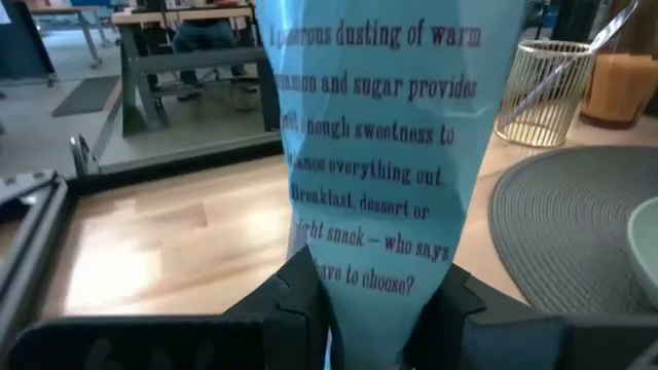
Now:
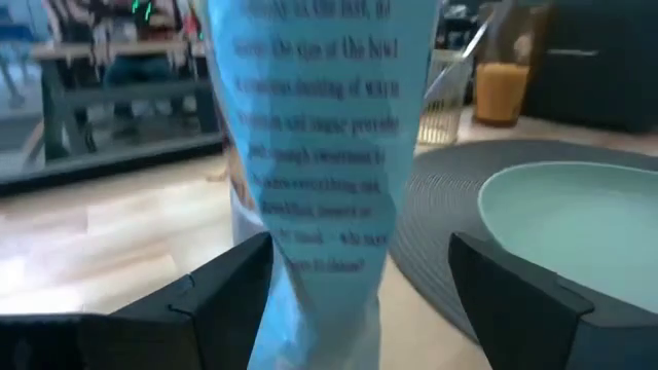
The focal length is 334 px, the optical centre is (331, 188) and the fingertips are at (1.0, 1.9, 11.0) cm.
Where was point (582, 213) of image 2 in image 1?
out of view
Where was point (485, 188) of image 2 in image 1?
[637, 216]
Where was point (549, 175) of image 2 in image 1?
out of view
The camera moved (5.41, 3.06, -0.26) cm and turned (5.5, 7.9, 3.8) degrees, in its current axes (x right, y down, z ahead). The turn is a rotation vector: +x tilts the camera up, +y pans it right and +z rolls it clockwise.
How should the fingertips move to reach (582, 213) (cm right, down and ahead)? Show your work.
In image 1: out of view, so can't triangulate
Depth ≈ 24.8 cm
Right of the camera ≈ 18.9 cm
Down from the camera ≈ 1.8 cm
From the fingertips = (right, down, depth) - fingertips = (18.9, 1.8, 24.8) - (1.0, 1.9, 11.0) = (17.9, -0.1, 13.8) cm
Would closing now pinch that exact spot? no
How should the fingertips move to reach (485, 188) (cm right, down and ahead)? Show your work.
In image 1: (637, 216)
Lens distortion: small
With the camera's turn undone = (637, 216) rotated by (-5.5, -7.9, -3.8) degrees = (566, 227)
Disparity in x = 566 - 485 = 81 px
Pixels from centre = 566 - 331 = 235 px
Depth = (focal length · move right - pixels from centre · move ahead) / disparity = (334 · 5.41 - 235 · (-0.26)) / 81 = (1806.94 - (-61.1)) / 81 = 1868.04 / 81 = 23.1 cm
Right of the camera = (x - centre x) · depth / focal length = (485 - 331) · 23.1 / 334 = 10.7 cm
Down from the camera = (y - centre y) · depth / focal length = (188 - 188) · 23.1 / 334 = 0.0 cm
From the fingertips = (right, down, depth) - fingertips = (10.7, 0.0, 23.1) - (1.0, 1.9, 11.0) = (9.7, -1.9, 12.1) cm
Would closing now pinch that exact spot? no
